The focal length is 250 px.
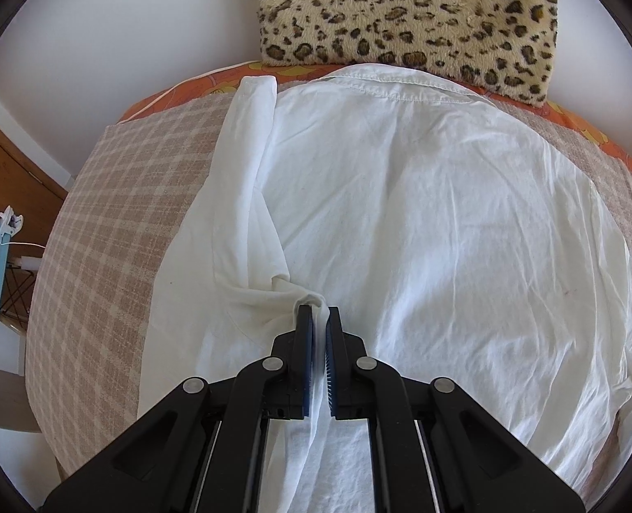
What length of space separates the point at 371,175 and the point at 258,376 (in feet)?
0.436

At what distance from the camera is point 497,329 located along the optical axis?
0.354ft

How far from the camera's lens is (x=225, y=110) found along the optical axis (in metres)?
0.231

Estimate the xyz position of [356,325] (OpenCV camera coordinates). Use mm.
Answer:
(20, 35, 123)

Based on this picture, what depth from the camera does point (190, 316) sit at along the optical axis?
5.53 inches

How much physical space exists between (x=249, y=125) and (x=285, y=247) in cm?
10.4

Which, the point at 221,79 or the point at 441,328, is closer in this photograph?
the point at 441,328

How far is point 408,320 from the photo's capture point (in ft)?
0.393

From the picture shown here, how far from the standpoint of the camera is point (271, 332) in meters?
0.127

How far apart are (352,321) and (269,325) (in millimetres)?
43

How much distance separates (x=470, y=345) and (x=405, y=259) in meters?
0.060

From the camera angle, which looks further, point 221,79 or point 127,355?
point 221,79

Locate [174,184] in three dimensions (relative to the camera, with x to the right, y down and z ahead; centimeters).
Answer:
(-13.1, -6.7, 20.1)

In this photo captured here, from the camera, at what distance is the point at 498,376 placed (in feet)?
0.322

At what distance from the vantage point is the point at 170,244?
6.67 inches

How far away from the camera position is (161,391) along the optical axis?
12.6 centimetres

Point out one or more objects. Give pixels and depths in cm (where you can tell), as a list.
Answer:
- white shirt (436, 236): 13.3 cm
- leopard-print cushion (407, 27)
- checked bedspread (106, 236): 20.1 cm

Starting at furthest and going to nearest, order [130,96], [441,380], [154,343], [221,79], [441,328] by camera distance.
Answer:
1. [130,96]
2. [221,79]
3. [154,343]
4. [441,328]
5. [441,380]
